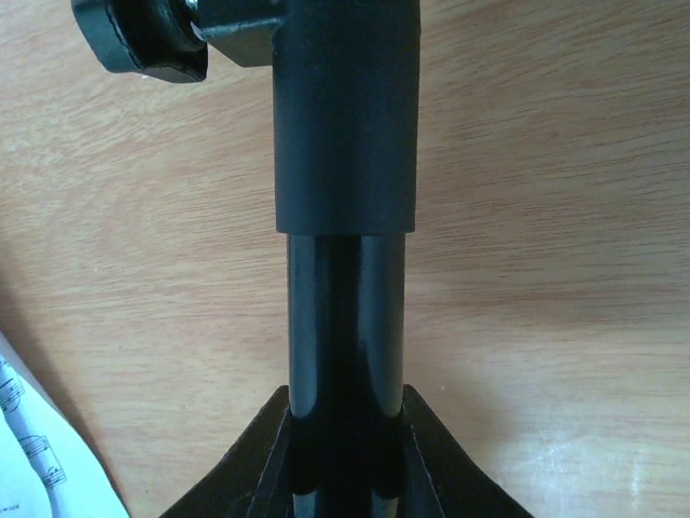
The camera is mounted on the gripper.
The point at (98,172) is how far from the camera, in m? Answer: Depth: 0.169 m.
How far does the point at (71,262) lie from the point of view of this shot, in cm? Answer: The depth is 18.1 cm.
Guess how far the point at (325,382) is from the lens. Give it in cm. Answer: I'd say 6.6 cm.
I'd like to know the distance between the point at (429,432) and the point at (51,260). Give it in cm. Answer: 18.6 cm
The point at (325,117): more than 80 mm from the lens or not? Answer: no
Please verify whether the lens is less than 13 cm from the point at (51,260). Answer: no
